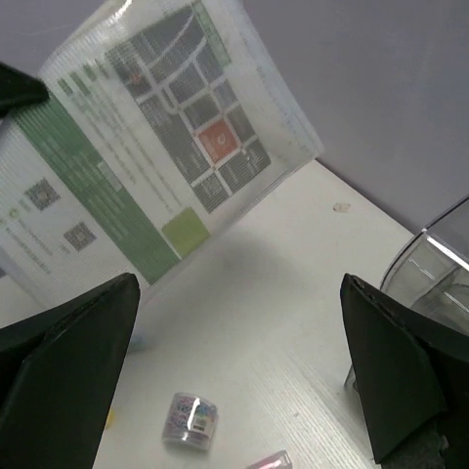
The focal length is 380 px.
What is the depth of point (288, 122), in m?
0.41
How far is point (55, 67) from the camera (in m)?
0.30
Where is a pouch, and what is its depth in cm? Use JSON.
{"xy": [149, 147], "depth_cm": 34.5}
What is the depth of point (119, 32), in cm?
30.7
